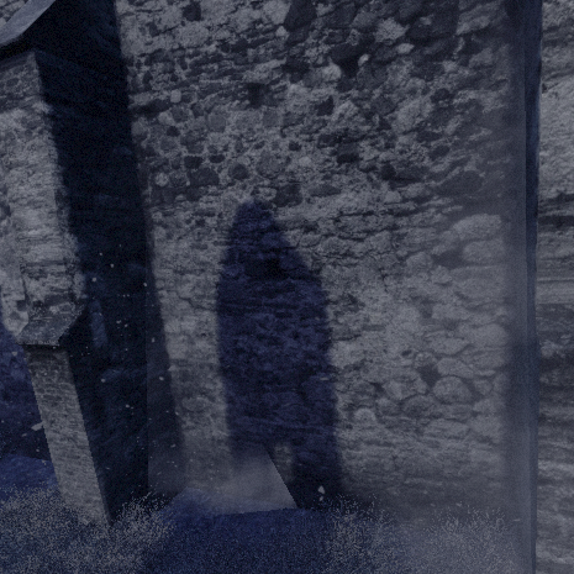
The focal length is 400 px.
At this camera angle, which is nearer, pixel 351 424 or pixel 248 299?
pixel 351 424

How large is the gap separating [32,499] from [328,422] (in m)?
3.69

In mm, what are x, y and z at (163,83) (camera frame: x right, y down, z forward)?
(-1227, -2027, 4177)

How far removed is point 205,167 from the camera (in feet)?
13.5

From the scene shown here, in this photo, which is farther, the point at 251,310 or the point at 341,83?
the point at 251,310

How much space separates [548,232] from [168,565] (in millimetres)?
3840

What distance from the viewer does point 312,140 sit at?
362cm

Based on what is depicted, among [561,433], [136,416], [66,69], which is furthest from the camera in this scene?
[136,416]

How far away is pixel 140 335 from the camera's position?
4427 mm

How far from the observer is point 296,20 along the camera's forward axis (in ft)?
11.6

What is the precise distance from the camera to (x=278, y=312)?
4024mm

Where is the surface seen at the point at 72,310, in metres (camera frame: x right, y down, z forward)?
(-1.96, 0.23, 3.72)

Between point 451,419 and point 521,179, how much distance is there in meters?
2.09

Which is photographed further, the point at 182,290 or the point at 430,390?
the point at 182,290

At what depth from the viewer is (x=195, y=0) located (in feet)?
12.8

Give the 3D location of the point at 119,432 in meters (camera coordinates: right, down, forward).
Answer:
(-1.72, 1.52, 4.09)

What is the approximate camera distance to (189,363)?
15.1 ft

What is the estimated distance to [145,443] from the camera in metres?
4.39

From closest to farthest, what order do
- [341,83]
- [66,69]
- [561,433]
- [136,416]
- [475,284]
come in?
[561,433] < [475,284] < [341,83] < [66,69] < [136,416]

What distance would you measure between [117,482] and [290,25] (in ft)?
15.2

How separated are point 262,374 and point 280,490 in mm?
1383

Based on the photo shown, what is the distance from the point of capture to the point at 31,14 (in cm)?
376

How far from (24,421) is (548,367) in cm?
698
